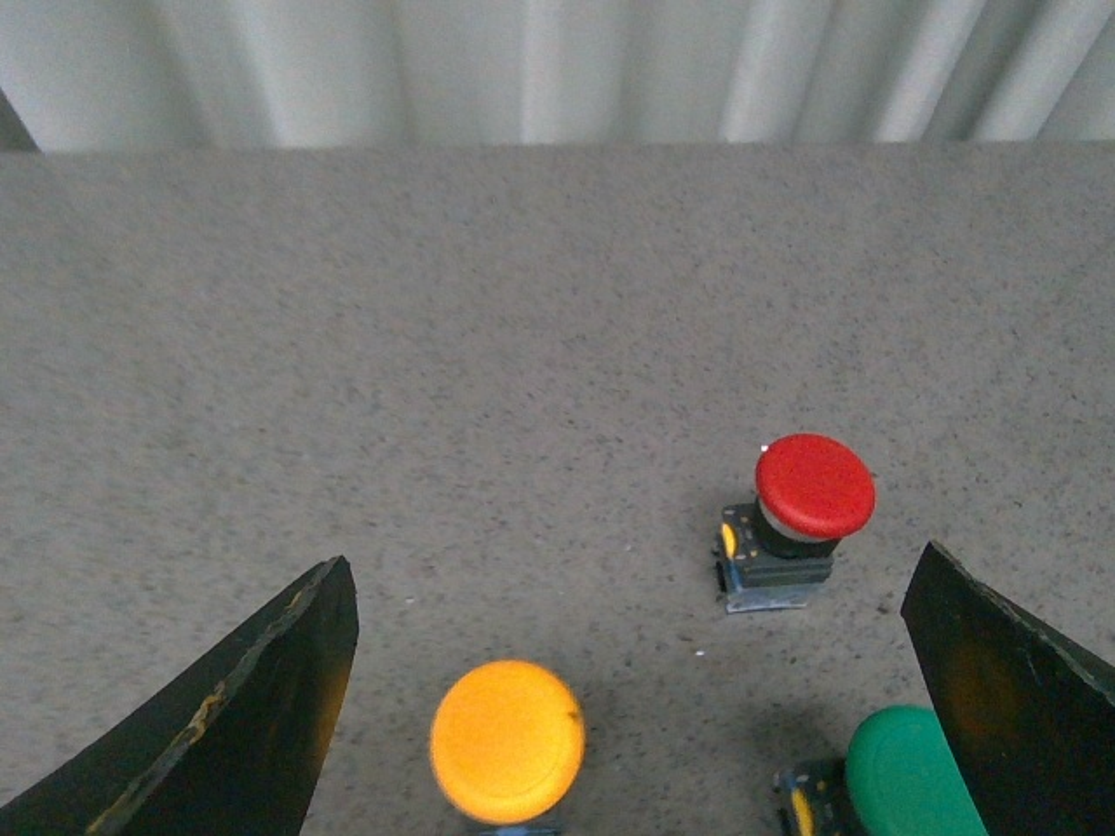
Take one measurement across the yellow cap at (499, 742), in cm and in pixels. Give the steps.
True size: about 3.8 cm
Endpoints: (431, 742), (584, 742)
Size in the image = 584 - 431 = 153 px
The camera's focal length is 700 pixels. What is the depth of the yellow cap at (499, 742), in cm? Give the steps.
Depth = focal length * true size / size in the image = 700 * 3.8 / 153 = 17.4 cm
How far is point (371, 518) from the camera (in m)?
0.30
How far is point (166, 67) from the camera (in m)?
0.45
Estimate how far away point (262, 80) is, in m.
0.44
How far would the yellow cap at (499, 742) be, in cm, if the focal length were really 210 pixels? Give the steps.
Depth = focal length * true size / size in the image = 210 * 3.8 / 153 = 5.2 cm
